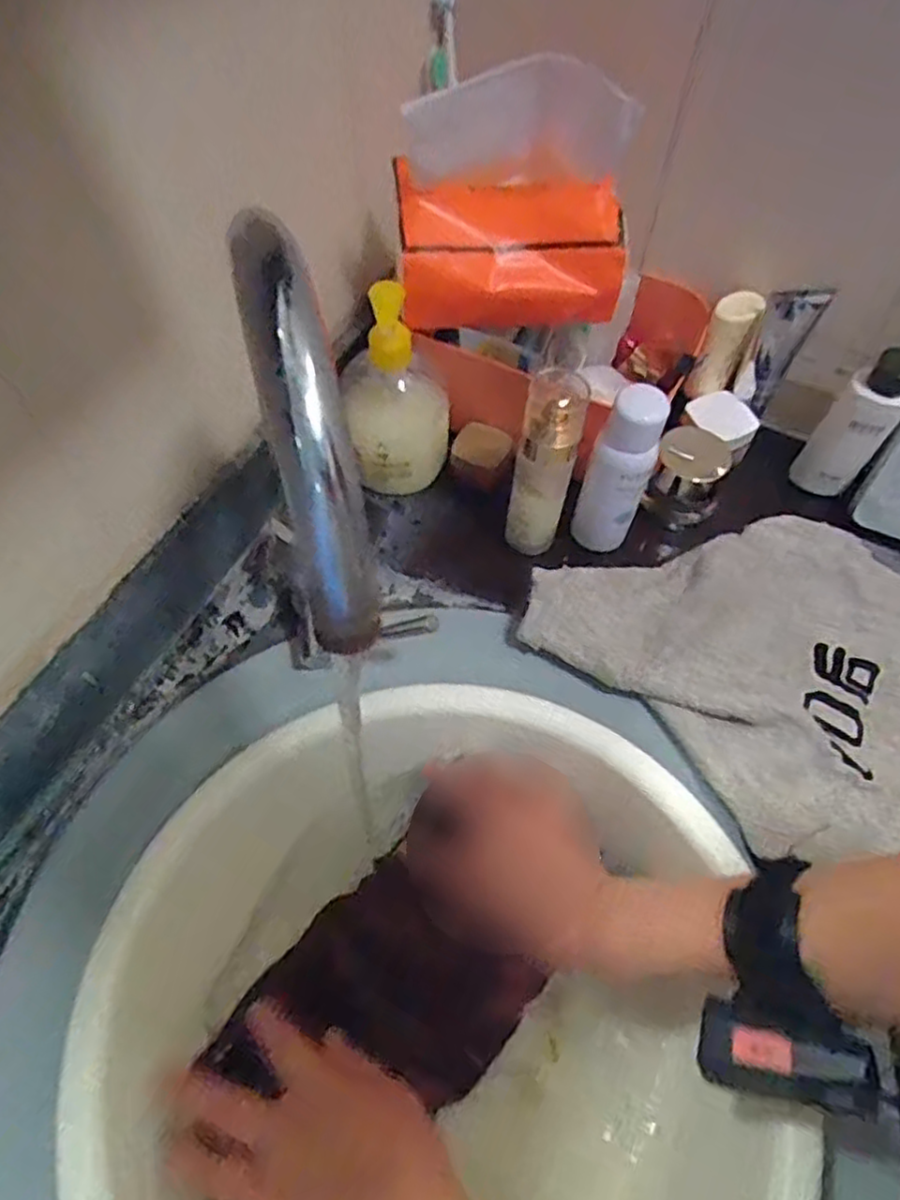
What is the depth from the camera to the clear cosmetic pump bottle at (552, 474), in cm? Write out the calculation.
Edges: (565, 370), (526, 556)
Actual size parallel to the image plane ≈ 13.7 cm
Apparent size = √((565 - 526)² + (556 - 370)²) = 190 px
Focal length ≈ 710 px
Depth = focal length × actual size / apparent size = 710 × 13.7 / 190 = 51.2 cm
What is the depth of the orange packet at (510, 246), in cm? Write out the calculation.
Edges: (400, 244), (625, 244)
Actual size parallel to the image plane ≈ 15.4 cm
Apparent size = 625 - 400 = 225 px
Depth = focal length × actual size / apparent size = 710 × 15.4 / 225 = 48.6 cm
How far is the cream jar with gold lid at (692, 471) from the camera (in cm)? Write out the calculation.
Edges: (705, 431), (666, 527)
Actual size parallel to the image plane ≈ 8.5 cm
Apparent size = √((705 - 666)² + (527 - 431)²) = 104 px
Depth = focal length × actual size / apparent size = 710 × 8.5 / 104 = 58.0 cm
